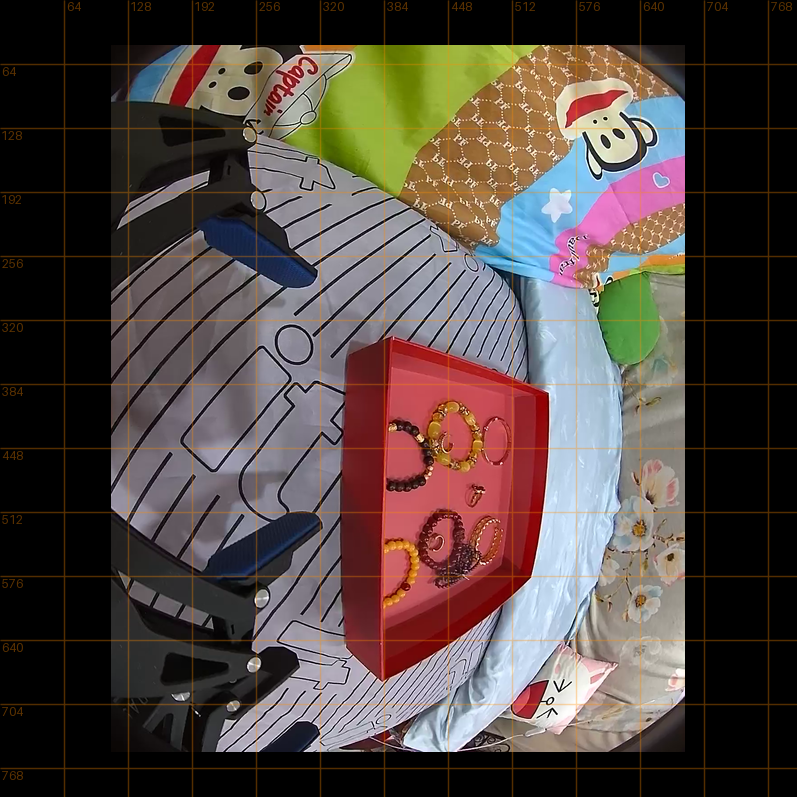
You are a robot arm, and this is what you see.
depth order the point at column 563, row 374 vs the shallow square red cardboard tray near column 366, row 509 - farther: the point at column 563, row 374
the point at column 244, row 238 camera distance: 2.4 in
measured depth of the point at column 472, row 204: 10.9 in
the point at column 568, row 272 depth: 16.2 in
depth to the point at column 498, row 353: 12.3 in
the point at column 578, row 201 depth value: 10.8 in
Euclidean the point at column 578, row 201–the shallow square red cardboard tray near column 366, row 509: 19.2 in
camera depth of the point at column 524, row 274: 13.7 in
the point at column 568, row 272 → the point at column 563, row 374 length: 8.6 in
